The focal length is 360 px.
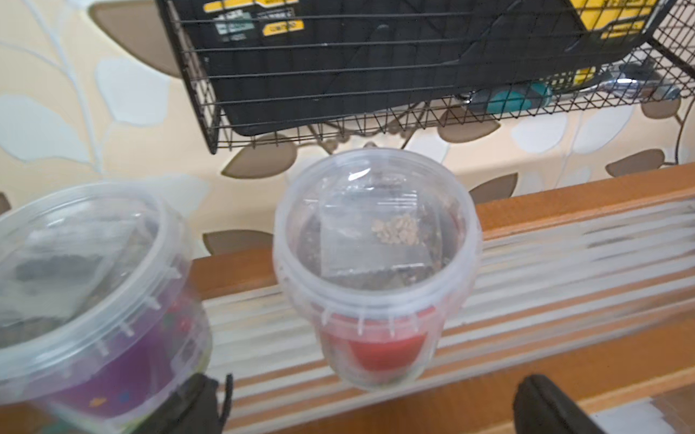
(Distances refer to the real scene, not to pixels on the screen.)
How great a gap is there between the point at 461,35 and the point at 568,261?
0.122 m

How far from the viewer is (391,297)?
10.5cm

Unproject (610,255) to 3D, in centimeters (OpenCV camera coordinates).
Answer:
(13.5, 1.8, 17.9)

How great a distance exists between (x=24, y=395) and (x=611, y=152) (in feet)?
2.082

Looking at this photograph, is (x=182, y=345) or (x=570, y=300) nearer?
(x=182, y=345)

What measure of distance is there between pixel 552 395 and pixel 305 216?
0.084 meters

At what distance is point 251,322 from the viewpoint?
0.559 feet

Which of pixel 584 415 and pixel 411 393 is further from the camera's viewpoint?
pixel 411 393

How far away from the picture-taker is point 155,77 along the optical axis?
0.332 meters

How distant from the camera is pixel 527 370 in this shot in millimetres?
144

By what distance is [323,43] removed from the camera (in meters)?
0.170

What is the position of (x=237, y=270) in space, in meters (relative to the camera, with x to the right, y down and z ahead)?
(-0.055, 0.025, 0.191)

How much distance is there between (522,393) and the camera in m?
0.097

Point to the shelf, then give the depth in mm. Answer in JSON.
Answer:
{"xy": [638, 200], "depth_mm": 201}

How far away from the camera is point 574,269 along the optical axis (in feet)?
0.577

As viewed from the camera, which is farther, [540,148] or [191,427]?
[540,148]

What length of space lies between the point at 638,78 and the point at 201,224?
0.444 m

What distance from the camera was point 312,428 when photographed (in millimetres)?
138
